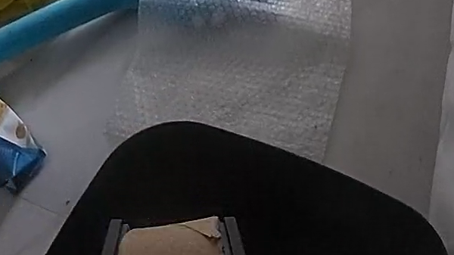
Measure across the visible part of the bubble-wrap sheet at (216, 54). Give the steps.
Actual size ≈ 29.1 cm
Edges: (138, 44), (344, 72)
Apparent size = √((344 - 138)² + (72 - 44)²) = 208 px
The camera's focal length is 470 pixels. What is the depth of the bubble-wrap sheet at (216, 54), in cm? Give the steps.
Depth = focal length × actual size / apparent size = 470 × 29.1 / 208 = 65.8 cm
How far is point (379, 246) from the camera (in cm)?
22.3
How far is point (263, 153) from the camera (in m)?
0.257
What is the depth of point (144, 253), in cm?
9.7
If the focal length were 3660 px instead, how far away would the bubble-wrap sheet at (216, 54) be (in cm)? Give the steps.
Depth = focal length × actual size / apparent size = 3660 × 29.1 / 208 = 512.0 cm
